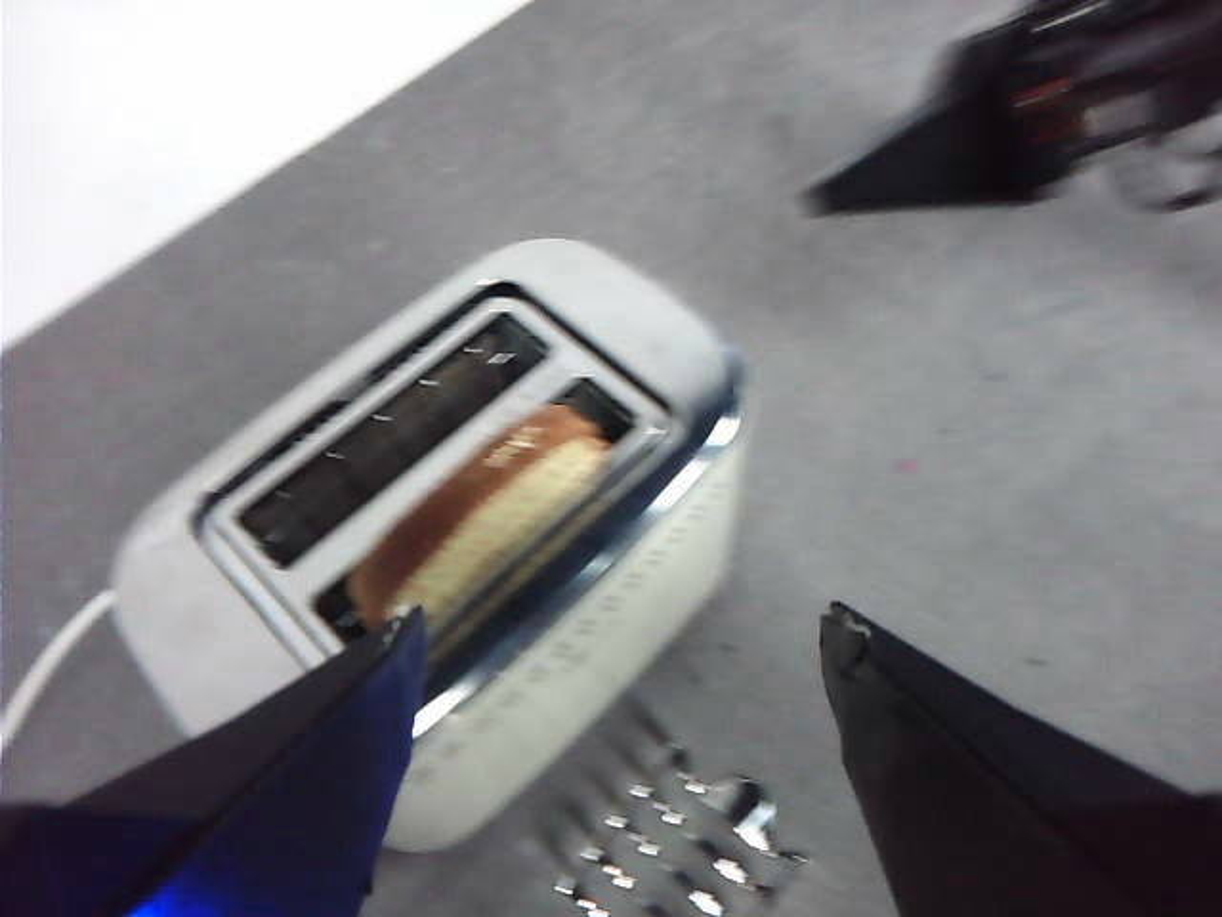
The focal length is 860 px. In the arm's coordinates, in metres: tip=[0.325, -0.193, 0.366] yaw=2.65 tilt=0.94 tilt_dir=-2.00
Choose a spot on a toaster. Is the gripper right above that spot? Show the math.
Toaster: pixel (235, 564)
Spot straight below the gripper: (691, 905)
Error right in the picture: about -0.165 m
Error up in the picture: about 0.099 m
Picture right, in the arm's axes = (cos(yaw), sin(yaw)) = (cos(2.65), sin(2.65)) = (-0.882, 0.472)
Picture up, in the arm's axes = (-sin(yaw), cos(yaw)) = (-0.472, -0.882)
Move = error right * picture right + error up * picture up = -0.165 * (-0.882, 0.472) + 0.099 * (-0.472, -0.882) = (0.099, -0.165) m
Target = tip + move = (0.325, -0.193) + (0.099, -0.165) = (0.424, -0.358) m
Distance to move = sqrt(0.099^2 + (-0.165)^2) = 0.192 m
Lined up (within 0.02 m)? 0.192 >= 0.02, so no
